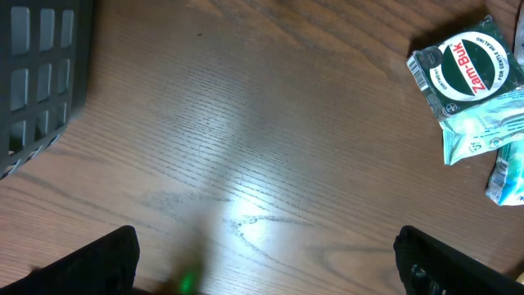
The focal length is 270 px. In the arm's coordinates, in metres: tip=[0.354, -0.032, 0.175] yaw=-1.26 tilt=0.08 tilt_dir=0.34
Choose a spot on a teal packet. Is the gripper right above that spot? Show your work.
Teal packet: at (504, 191)
Where the gripper would land: (263, 115)
Gap right in the image ≈ 0.243 m
Gap up in the image ≈ -0.068 m
Image right, in the arm's axes = (cos(yaw), sin(yaw)) = (cos(-1.26), sin(-1.26)) = (0.306, -0.952)
Image up, in the arm's axes = (-sin(yaw), cos(yaw)) = (0.952, 0.306)
Move = gap right × image right + gap up × image up = 0.243 × (0.306, -0.952) + (-0.068) × (0.952, 0.306) = (0.010, -0.252) m
Target = tip + move = (0.354, -0.032) + (0.010, -0.252) = (0.364, -0.284) m
Distance to move = √(0.010² + (-0.252)²) = 0.252 m
Lined up (within 0.02 m)? 0.252 ≥ 0.02, so no
